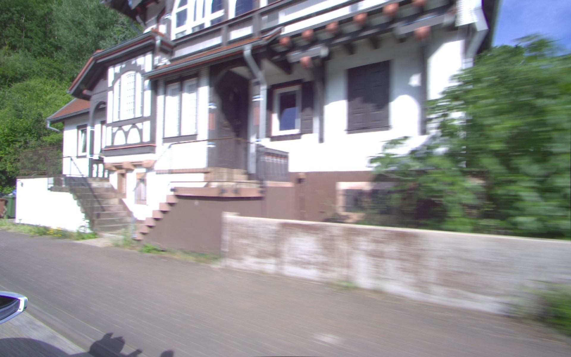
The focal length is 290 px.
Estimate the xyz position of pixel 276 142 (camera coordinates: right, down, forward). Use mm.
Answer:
(-263, -1123, 8281)

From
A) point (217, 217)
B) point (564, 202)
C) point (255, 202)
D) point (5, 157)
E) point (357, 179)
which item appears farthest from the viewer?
point (5, 157)

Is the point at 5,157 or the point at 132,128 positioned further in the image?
the point at 5,157

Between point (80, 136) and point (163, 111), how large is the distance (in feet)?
29.5

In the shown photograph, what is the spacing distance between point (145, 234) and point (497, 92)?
7.31 m

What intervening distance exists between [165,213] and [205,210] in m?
1.32

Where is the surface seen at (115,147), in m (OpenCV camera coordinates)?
(-5.49, -1.13, 9.41)

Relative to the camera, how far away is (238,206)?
233 inches

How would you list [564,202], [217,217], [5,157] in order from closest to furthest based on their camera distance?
[564,202], [217,217], [5,157]

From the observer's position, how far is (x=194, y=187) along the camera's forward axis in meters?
6.29

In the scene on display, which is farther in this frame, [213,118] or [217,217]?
[213,118]

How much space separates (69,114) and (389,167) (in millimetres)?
15522

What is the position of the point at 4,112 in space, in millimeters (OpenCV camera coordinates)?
(-34885, -8519, 36239)

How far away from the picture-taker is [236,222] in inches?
191

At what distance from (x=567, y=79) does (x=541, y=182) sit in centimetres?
158

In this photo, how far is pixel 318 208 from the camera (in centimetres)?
745

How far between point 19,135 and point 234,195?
27.5 metres

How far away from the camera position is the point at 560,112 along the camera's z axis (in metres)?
3.29

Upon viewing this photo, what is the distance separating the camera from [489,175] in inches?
161

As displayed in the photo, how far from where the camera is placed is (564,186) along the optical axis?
345cm

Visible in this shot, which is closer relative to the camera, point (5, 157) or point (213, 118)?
point (213, 118)

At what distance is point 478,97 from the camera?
12.5 feet

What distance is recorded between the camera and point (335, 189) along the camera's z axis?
7215 millimetres
